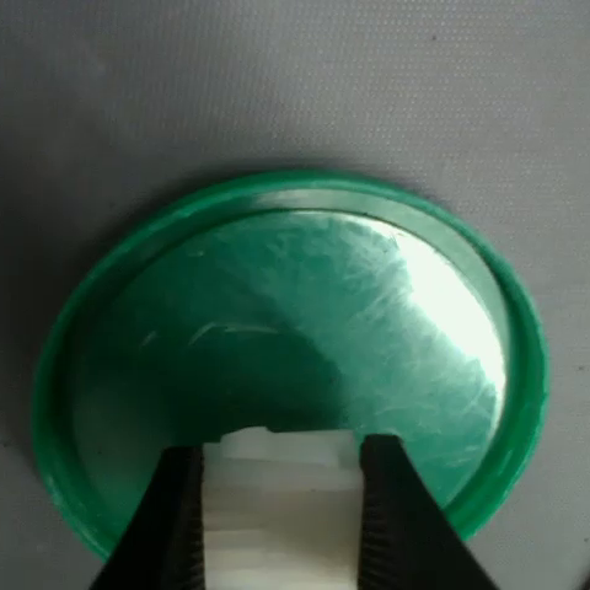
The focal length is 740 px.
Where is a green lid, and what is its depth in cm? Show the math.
Position in the image: (282, 300)
Endpoints: (37, 372), (543, 344)
Size in pixels = √((543 - 37)² + (372 - 344)²) = 507 px
True size ≈ 8.2 cm
Depth = focal length · true size / size in pixels = 740 · 8.2 / 507 = 12.0 cm
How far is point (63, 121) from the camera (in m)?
0.106
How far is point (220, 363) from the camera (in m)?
0.122
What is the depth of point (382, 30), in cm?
10.2
